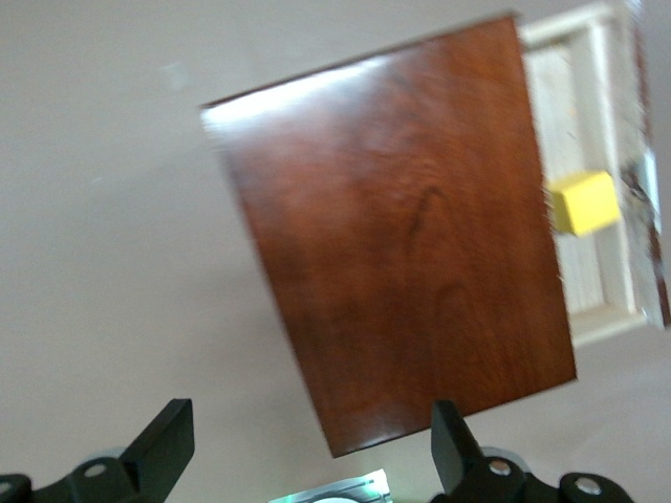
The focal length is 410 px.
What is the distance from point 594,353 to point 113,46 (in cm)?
79.7

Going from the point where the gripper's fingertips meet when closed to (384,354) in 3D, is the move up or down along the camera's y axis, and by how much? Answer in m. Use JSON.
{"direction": "down", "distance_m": 0.029}

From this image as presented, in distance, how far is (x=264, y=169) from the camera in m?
0.328

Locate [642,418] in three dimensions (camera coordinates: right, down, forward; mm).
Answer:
(506, 271, 672)

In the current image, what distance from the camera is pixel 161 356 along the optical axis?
1.895 ft

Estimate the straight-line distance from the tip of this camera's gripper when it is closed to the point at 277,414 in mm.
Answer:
492

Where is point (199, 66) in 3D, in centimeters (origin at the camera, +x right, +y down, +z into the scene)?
(-16.9, -23.1, 49.2)

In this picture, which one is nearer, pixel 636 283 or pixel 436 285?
pixel 436 285

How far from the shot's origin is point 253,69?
1.633 ft

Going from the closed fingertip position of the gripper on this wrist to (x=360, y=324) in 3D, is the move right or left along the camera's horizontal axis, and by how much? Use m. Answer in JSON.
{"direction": "right", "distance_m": 0.030}

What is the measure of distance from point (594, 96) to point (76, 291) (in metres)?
0.659

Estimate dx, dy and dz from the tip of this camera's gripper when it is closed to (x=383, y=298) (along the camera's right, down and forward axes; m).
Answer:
(0.050, -0.025, 0.198)

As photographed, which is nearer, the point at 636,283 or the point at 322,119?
the point at 322,119

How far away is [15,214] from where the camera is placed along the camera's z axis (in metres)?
0.515

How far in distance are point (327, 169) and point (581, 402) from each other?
602 mm

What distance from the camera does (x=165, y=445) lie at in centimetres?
12.7

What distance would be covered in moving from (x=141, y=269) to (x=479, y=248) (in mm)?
434

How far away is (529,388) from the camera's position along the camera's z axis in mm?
399

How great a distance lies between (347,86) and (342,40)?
0.223 m

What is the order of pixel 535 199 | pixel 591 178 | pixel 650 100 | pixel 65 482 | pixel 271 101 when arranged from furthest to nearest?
pixel 650 100 → pixel 591 178 → pixel 535 199 → pixel 271 101 → pixel 65 482

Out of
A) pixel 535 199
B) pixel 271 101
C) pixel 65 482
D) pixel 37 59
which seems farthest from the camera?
pixel 37 59

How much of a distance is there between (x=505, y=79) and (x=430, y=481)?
0.624 m

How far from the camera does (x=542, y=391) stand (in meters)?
0.401

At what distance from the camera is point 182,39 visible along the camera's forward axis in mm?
483

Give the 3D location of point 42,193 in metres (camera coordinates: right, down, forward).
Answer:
(-0.376, -0.080, 0.511)

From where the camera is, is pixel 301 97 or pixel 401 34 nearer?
pixel 301 97

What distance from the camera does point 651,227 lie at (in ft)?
1.355
